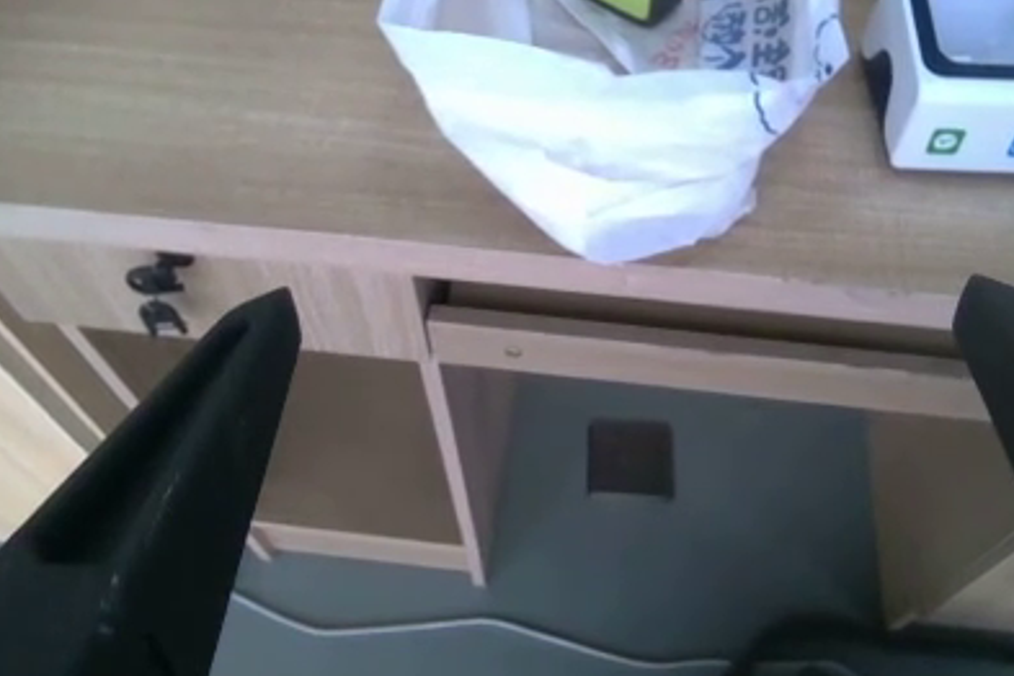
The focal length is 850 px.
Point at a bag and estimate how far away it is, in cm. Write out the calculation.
Pixel: (615, 117)
Opposite edges: (406, 65), (839, 65)
Size in the image = 839 − 406 = 433 px
Actual size ≈ 22.1 cm
Distance from the camera = focal length × actual size / size in the image = 850 × 22.1 / 433 = 43.4 cm
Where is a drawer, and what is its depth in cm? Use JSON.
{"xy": [60, 279], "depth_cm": 54.0}
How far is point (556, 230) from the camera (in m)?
0.43
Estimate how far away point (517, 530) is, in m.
1.11
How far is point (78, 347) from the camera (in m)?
0.66
